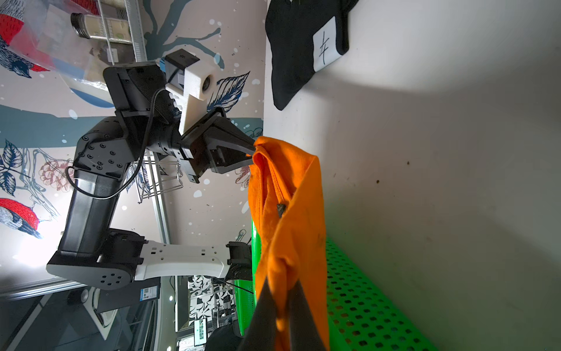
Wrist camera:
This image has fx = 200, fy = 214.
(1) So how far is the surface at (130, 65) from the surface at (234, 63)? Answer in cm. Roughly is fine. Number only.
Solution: 43
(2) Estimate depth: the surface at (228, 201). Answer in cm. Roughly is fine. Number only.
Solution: 81
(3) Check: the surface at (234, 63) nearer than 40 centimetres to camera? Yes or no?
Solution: No.
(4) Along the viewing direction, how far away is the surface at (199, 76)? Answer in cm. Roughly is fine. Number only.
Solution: 19
